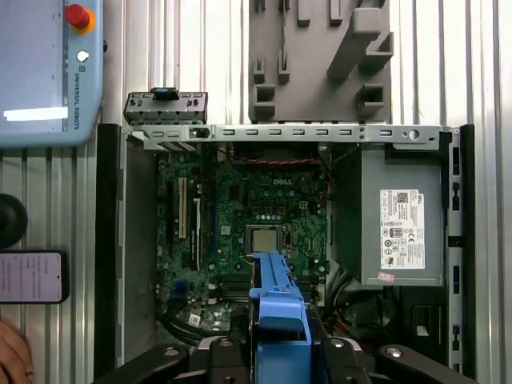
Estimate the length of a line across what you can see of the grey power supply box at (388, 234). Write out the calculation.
Physical span: about 12.1 cm
Edges: (387, 282), (390, 158)
Span in the image = sqrt((390 - 387)^2 + (282 - 158)^2) = 124 px
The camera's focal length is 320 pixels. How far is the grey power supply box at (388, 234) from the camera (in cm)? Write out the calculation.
Depth = focal length * physical span / span in the image = 320 * 12.1 / 124 = 31.2 cm
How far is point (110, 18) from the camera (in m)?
0.486
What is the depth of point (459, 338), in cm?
29.2
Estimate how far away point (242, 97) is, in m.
0.475
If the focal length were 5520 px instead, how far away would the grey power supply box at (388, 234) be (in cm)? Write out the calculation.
Depth = focal length * physical span / span in the image = 5520 * 12.1 / 124 = 538.6 cm
